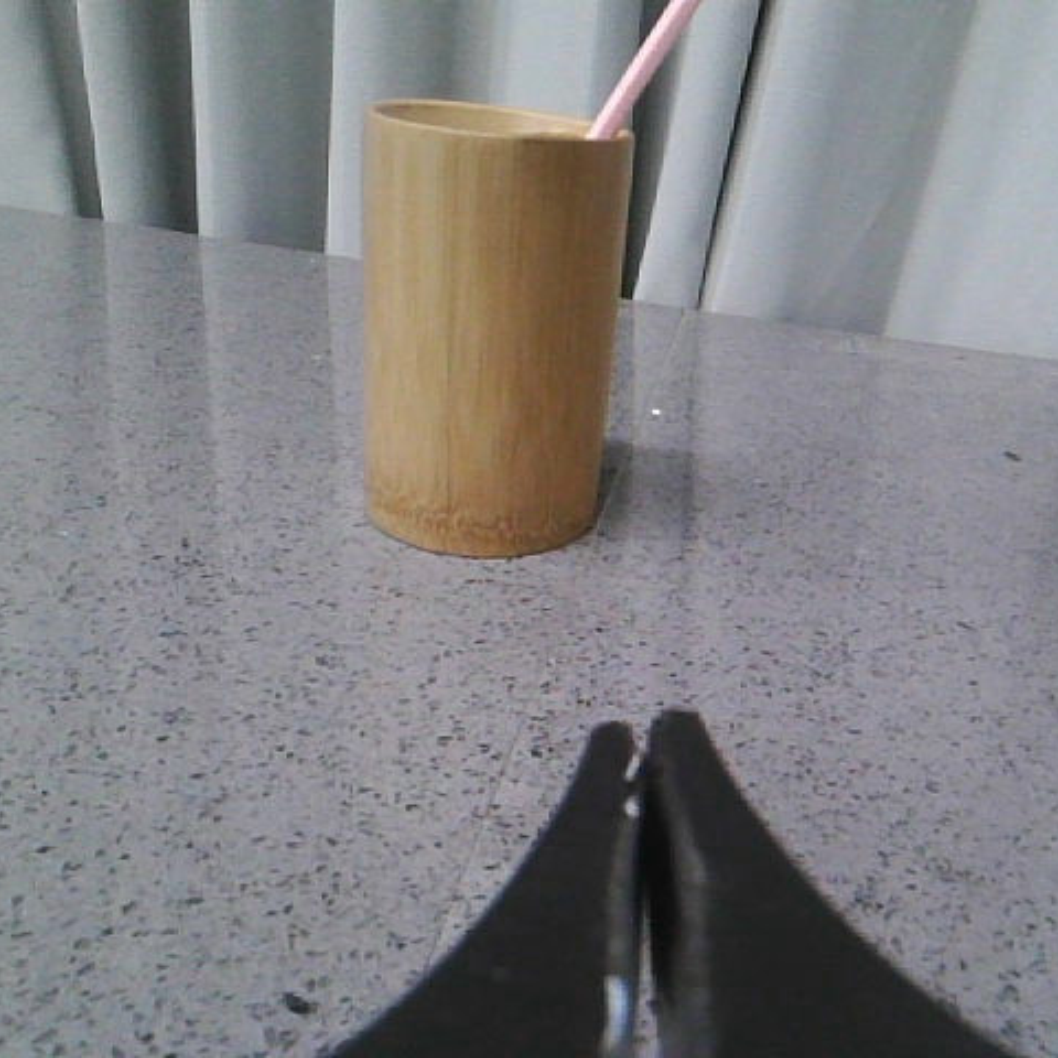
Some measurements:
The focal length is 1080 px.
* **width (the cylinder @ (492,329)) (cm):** 7.5
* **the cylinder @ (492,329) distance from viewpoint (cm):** 31.0
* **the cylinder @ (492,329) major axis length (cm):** 14.7
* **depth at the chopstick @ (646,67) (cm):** 33.7
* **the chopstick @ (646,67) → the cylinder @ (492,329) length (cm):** 10.0
